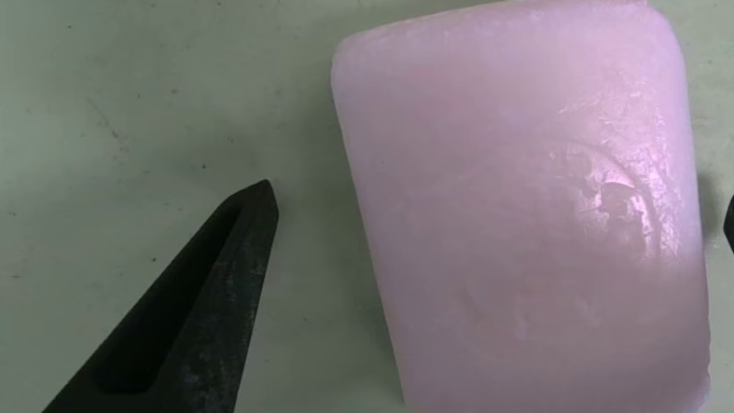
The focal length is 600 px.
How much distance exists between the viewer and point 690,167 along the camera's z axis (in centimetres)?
9.9

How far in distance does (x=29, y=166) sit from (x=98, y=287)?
28mm

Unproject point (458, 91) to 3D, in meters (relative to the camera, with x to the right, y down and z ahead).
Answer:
(0.015, -0.019, 0.098)

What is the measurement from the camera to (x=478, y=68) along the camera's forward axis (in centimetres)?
9.7

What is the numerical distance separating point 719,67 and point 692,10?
0.043 ft

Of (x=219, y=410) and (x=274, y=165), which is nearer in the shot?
(x=219, y=410)

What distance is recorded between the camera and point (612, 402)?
0.349 ft

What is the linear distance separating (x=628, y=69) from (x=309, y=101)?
0.063 meters

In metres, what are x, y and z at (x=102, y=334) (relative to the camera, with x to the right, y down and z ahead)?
(-0.057, 0.028, 0.140)

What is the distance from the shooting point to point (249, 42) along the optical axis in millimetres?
126

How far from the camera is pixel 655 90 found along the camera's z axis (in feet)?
0.314

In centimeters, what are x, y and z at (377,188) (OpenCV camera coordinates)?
(0.2, -0.3, 10.3)

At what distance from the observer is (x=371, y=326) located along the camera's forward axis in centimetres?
13.5

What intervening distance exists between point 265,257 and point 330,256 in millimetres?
17

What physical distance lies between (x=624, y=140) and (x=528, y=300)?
0.032m

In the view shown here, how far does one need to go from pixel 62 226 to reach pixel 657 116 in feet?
0.395

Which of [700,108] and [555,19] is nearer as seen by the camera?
[555,19]

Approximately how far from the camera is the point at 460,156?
10.0cm

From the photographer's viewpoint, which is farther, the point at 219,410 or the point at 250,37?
the point at 250,37

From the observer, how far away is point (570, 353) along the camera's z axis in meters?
0.105

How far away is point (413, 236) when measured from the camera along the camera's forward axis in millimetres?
104
